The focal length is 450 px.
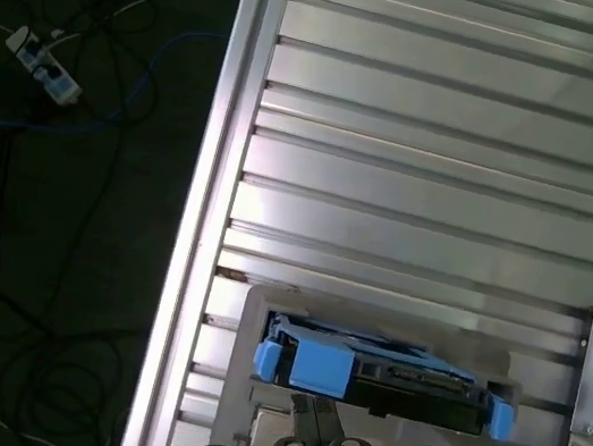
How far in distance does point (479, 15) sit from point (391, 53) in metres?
0.08

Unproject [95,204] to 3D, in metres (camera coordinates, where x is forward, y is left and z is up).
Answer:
(1.178, 0.535, 0.048)

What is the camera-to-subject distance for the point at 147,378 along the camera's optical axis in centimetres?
34.9

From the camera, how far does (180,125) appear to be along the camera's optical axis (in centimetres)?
121.5

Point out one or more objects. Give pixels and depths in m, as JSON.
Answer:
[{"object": "ribbed metal table", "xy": [430, 193], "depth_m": 0.377}, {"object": "grey holder", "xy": [373, 312], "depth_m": 0.365}]

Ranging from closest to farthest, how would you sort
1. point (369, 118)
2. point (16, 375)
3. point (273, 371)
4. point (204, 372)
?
point (273, 371)
point (204, 372)
point (369, 118)
point (16, 375)

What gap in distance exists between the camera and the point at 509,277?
0.37 meters

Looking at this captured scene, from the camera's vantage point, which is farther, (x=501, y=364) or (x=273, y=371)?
(x=501, y=364)

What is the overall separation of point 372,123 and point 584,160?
0.18m

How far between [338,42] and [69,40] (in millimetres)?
1111

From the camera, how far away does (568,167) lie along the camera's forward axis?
1.261 ft

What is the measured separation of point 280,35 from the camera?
384 millimetres

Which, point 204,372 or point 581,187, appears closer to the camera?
point 204,372

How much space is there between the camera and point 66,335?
1142 mm

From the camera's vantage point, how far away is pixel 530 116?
1.270 feet

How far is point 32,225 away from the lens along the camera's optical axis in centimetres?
116.1

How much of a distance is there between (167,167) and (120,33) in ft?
1.30

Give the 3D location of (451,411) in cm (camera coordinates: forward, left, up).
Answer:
(20.6, -7.2, -8.8)
